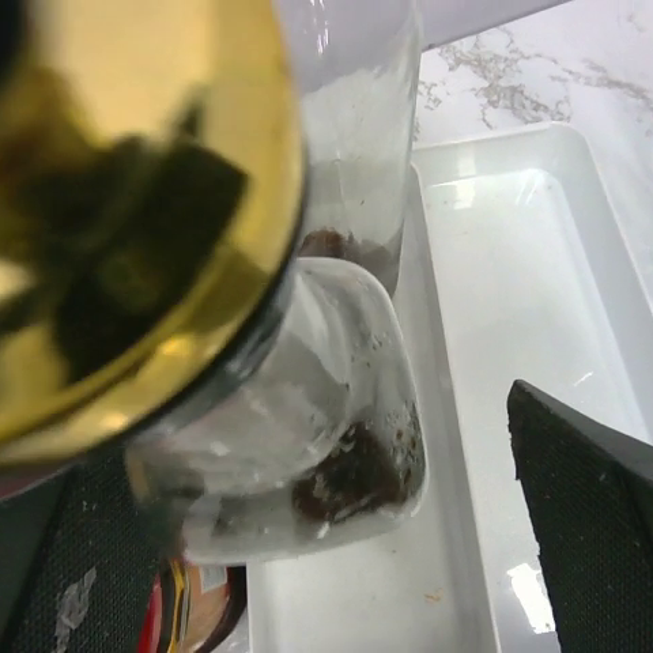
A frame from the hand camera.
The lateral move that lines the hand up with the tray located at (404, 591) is 0.03m to the right.
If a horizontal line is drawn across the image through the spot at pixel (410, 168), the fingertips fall below it.
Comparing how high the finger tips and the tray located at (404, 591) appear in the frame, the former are higher.
